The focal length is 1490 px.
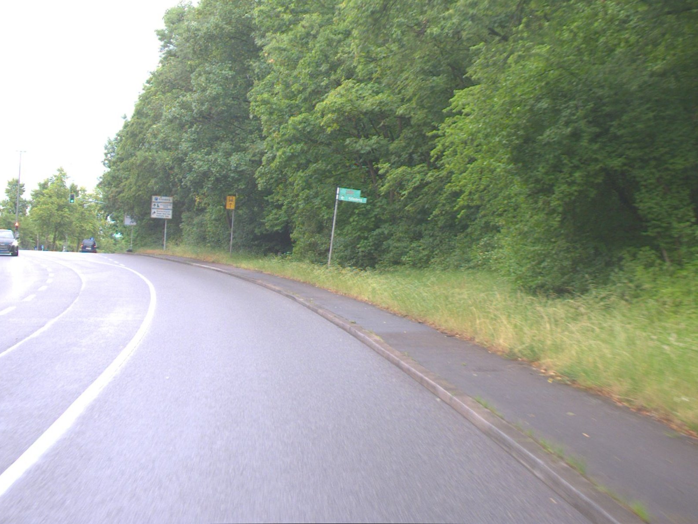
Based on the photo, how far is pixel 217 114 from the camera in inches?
2928

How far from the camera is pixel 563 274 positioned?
26.8m

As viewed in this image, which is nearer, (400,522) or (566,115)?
(400,522)

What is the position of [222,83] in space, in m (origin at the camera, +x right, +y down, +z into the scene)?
(-6.08, -8.52, 71.60)

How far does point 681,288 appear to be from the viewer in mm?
21449

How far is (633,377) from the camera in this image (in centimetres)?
1322

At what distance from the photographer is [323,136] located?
53.1m

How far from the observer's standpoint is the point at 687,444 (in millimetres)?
10609

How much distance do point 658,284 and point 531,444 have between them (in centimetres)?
1261

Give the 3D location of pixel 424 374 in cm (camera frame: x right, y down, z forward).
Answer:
(81, 120, 1605)

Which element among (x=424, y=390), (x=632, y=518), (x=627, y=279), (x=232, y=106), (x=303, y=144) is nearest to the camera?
(x=632, y=518)

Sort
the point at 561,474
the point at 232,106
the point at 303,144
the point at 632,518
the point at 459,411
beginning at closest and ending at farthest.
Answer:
the point at 632,518
the point at 561,474
the point at 459,411
the point at 303,144
the point at 232,106

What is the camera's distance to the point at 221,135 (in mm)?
74090

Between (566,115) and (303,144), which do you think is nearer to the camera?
(566,115)

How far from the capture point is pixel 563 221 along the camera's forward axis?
2791 cm

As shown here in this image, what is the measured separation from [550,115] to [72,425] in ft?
45.2

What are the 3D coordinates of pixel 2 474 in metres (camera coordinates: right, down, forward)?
(-2.24, 1.36, 9.63)

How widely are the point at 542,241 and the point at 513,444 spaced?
61.3 ft

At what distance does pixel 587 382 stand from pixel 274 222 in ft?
192

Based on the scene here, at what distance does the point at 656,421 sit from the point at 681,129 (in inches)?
503

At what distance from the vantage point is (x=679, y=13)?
75.9 ft

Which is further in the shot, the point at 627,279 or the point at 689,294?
the point at 627,279

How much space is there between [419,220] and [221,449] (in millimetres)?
36378
